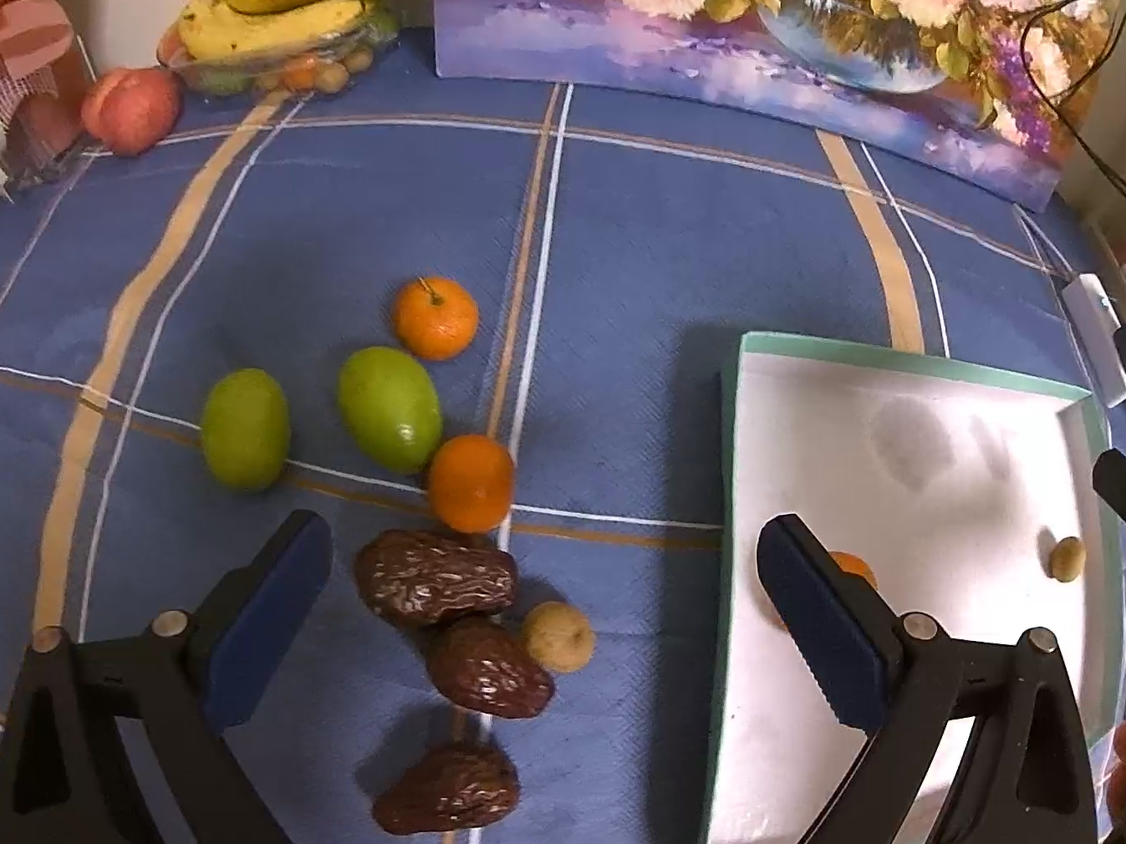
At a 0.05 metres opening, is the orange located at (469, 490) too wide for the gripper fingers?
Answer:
No.
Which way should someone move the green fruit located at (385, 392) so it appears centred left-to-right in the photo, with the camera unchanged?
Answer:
right
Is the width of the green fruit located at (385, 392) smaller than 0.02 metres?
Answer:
No.
